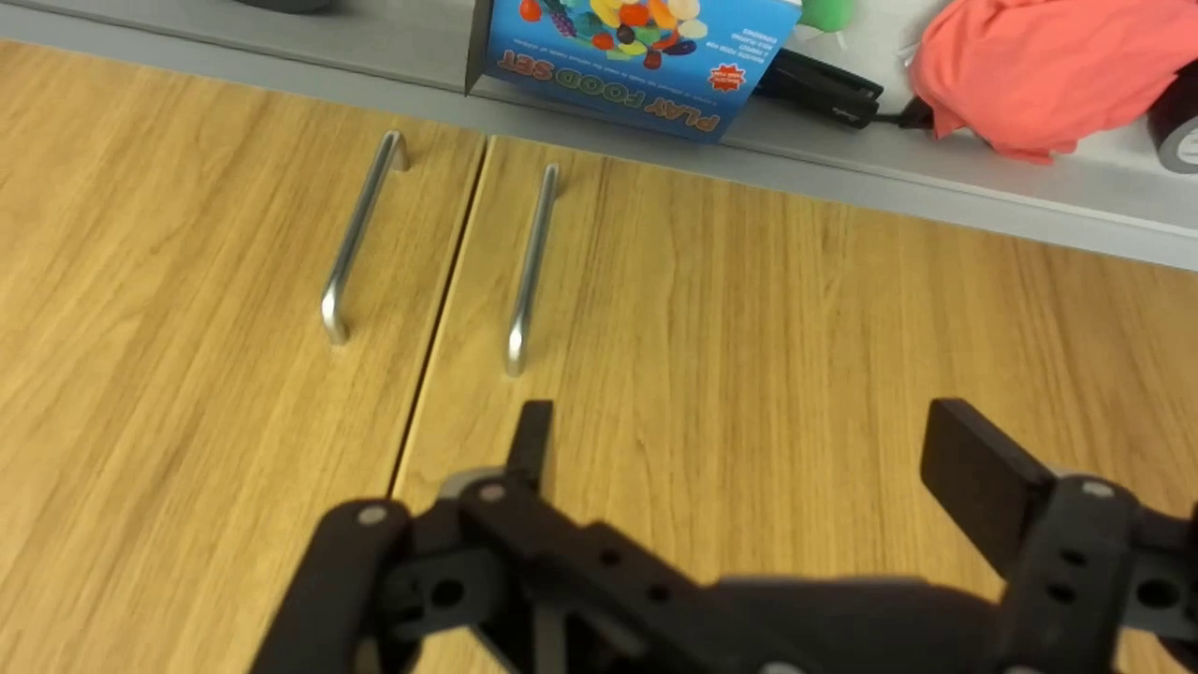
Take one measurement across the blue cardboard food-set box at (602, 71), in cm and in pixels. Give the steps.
Physical size ≈ 30.6 cm
Endpoints: (469, 71), (765, 71)
Apparent size = 765 - 469 = 296 px
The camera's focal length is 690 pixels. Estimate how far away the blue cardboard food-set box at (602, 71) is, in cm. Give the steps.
Depth = focal length · physical size / apparent size = 690 · 30.6 / 296 = 71.3 cm
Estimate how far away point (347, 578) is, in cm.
9.4
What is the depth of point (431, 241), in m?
0.331
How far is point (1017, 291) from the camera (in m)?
0.366
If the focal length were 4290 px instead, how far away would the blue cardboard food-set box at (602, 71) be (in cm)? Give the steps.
Depth = focal length · physical size / apparent size = 4290 · 30.6 / 296 = 443.5 cm
